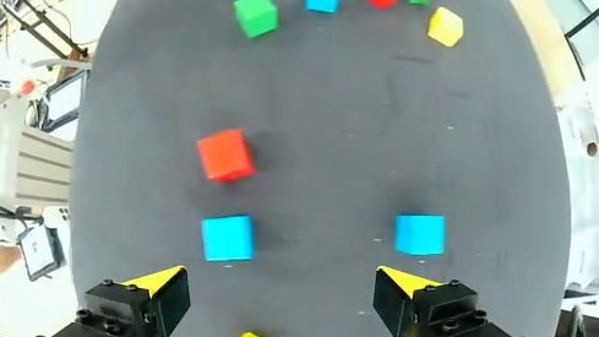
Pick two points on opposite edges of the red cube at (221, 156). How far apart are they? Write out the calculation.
True span: about 3.5 cm
Opposite edges: (202, 162), (249, 149)
Span in pixels = sqrt((249 - 202)^2 + (162 - 149)^2) = 49 px
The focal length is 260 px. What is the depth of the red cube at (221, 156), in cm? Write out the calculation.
Distance from the camera = focal length * true span / span in pixels = 260 * 3.5 / 49 = 18.6 cm
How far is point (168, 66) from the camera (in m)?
0.22
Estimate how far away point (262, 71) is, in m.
0.22
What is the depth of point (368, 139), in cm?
21.2
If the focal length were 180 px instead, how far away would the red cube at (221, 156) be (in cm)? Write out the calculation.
Distance from the camera = focal length * true span / span in pixels = 180 * 3.5 / 49 = 12.9 cm
